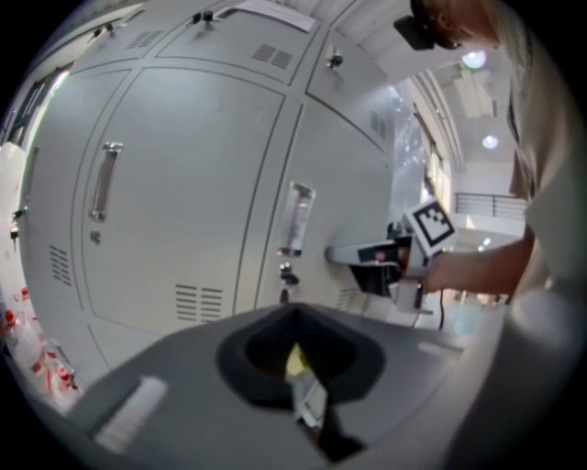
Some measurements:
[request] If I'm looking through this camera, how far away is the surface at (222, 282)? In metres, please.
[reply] 0.173 m
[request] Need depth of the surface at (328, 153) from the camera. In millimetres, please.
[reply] 215 mm
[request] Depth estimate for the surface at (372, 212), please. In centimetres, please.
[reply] 28.3 cm
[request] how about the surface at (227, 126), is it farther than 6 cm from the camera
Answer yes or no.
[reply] yes
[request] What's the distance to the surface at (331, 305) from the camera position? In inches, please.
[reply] 10.5 in
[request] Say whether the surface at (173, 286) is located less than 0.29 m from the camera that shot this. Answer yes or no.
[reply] yes
